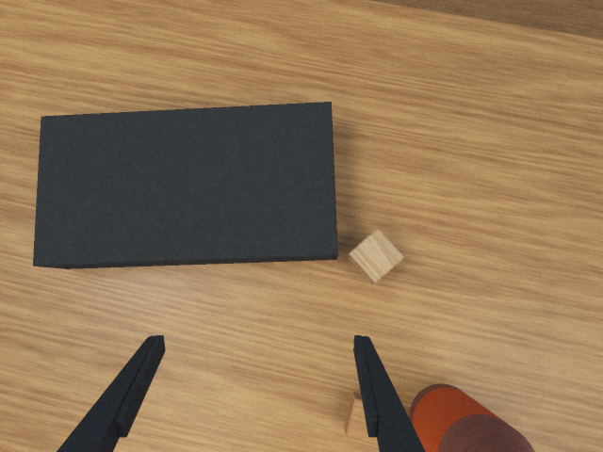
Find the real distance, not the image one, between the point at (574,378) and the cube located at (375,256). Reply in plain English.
6.9 in
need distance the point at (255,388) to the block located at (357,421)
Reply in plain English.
My estimate is 3.2 in.
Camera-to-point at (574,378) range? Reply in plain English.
The depth is 13.4 in.
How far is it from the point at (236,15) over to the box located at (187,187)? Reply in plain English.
Roughly 6.8 in.
